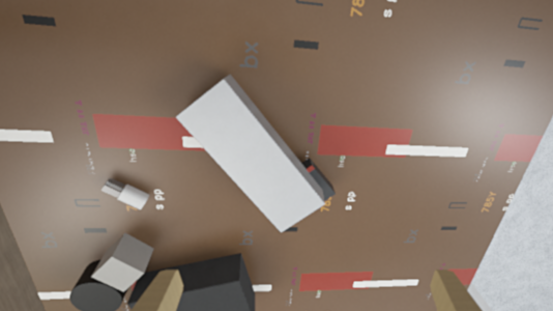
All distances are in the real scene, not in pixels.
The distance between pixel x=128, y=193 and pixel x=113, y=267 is 0.07 m.
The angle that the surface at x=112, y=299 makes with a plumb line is 90°.
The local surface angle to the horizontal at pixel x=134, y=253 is 90°.
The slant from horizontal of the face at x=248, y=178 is 9°.
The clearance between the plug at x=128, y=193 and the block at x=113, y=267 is 0.04 m.
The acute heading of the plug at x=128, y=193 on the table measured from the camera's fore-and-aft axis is 49°.
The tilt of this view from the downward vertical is 28°.
